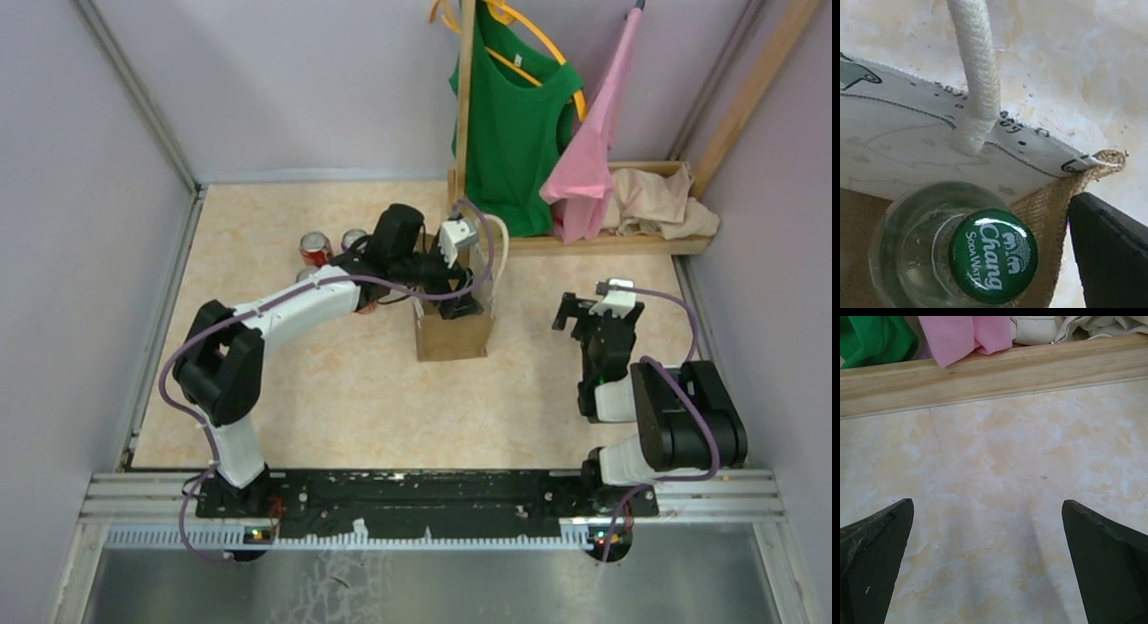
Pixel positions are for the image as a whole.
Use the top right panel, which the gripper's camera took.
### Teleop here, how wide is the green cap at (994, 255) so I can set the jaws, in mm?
roughly 25 mm

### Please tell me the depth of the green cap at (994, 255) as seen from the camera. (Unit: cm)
roughly 13.0 cm

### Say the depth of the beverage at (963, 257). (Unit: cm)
roughly 12.9 cm

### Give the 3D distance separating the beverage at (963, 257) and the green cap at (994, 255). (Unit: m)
roughly 0.009 m

